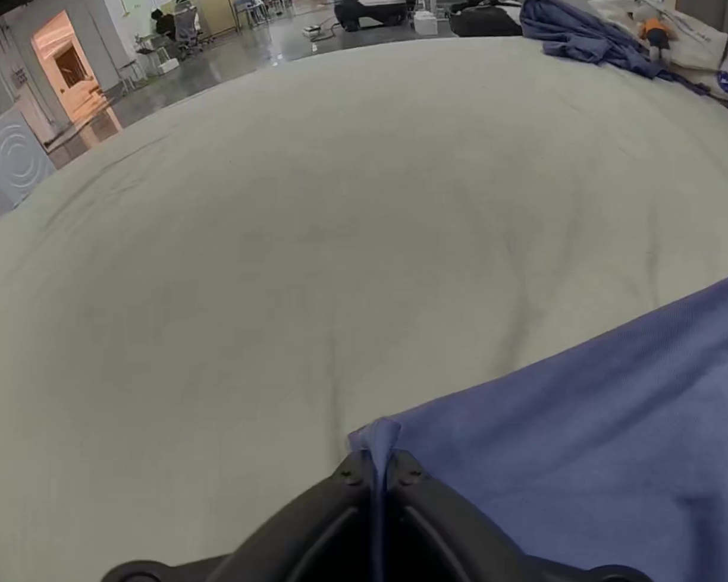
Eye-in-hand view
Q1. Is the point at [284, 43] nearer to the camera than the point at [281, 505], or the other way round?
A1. the point at [281, 505]

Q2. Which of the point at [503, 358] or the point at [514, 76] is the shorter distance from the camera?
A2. the point at [503, 358]

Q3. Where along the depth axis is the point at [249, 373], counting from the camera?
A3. 15.0 cm

